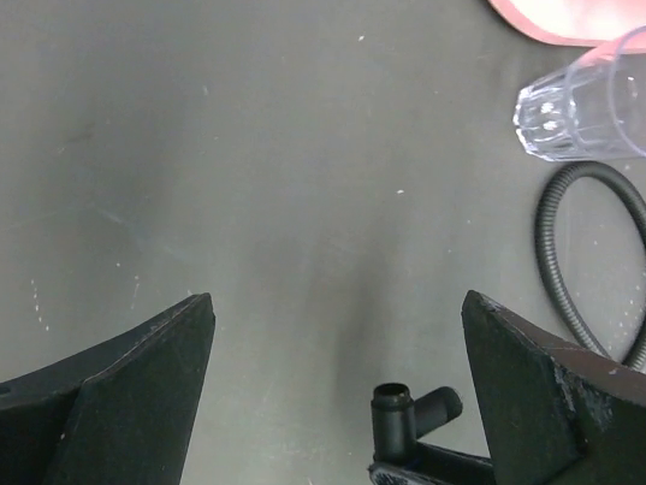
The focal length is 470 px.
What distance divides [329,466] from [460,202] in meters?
0.210

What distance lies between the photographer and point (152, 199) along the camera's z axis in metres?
0.272

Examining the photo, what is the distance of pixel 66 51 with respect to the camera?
25.4 centimetres

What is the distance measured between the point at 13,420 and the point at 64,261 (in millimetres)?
220

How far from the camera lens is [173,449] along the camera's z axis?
0.117 m

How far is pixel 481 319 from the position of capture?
12.7 cm

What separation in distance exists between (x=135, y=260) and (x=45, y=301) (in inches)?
1.98

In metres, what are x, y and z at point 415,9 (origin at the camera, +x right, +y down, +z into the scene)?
(0.066, -0.165, 0.330)

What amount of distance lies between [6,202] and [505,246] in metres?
0.333

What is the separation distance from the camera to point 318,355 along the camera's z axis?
313 mm

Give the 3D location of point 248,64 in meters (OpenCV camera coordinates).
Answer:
(-0.046, -0.109, 0.289)

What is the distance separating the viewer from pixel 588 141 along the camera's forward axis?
0.316 meters

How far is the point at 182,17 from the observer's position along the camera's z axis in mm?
274

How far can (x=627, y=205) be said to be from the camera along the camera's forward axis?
0.412m

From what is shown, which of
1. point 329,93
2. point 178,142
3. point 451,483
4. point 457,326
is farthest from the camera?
point 457,326

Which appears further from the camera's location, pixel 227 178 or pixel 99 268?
pixel 227 178

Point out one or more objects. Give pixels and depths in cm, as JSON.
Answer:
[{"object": "fitting", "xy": [406, 419], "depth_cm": 24.7}]

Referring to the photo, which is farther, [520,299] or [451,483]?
[520,299]
